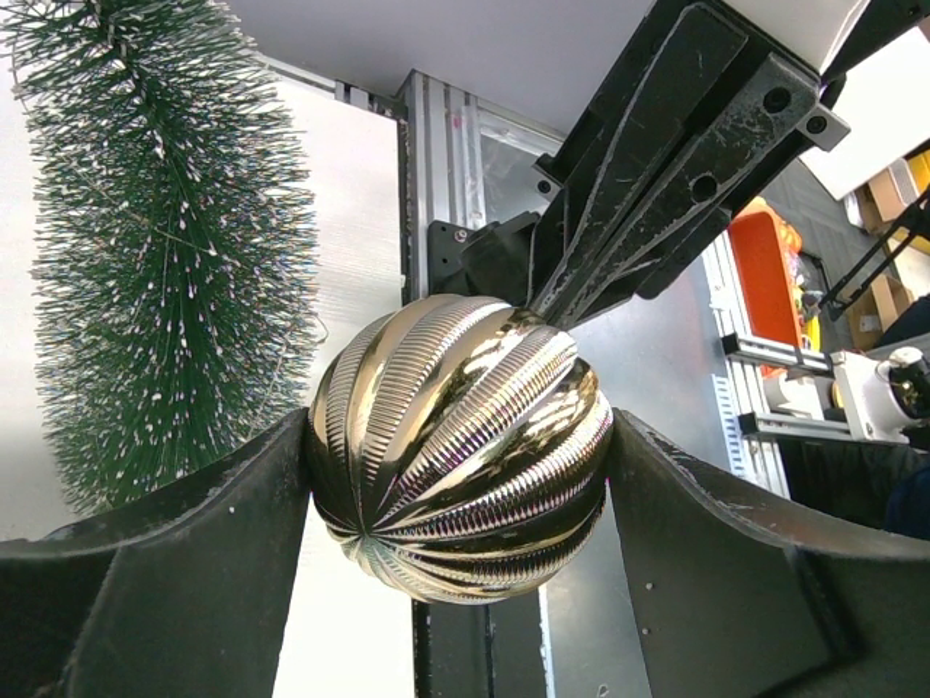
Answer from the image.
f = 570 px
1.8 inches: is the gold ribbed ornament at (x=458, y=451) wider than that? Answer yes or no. Yes.
